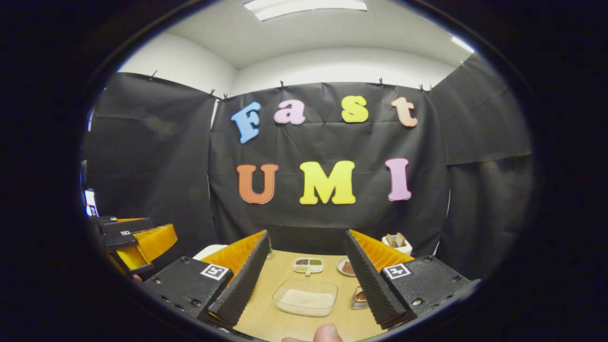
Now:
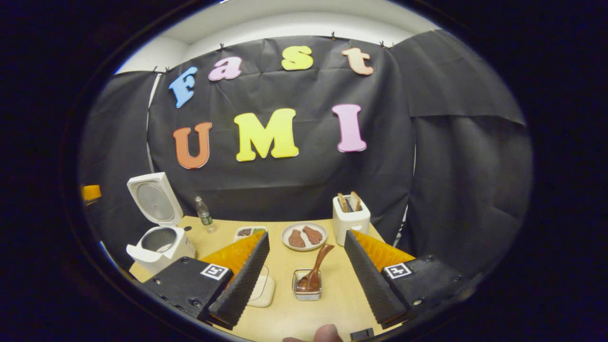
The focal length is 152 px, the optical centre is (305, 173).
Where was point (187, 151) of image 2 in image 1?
[251, 187]
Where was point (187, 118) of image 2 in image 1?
[252, 156]
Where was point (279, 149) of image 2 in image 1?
[338, 197]
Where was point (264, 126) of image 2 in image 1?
[327, 176]
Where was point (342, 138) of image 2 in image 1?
[392, 189]
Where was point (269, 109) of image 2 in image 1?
[332, 159]
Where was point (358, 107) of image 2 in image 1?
[406, 161]
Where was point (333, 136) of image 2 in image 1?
[385, 187]
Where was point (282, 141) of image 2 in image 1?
[342, 190]
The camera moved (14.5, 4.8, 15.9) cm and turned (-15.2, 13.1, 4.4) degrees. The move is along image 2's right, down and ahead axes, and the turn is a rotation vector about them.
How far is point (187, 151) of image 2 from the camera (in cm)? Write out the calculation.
Match in image 1: (251, 187)
Lens distortion: too large to triangulate
Depth ~ 73.3 cm
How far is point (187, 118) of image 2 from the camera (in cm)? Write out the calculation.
Match in image 1: (252, 156)
Lens distortion: too large to triangulate
Depth ~ 68.7 cm
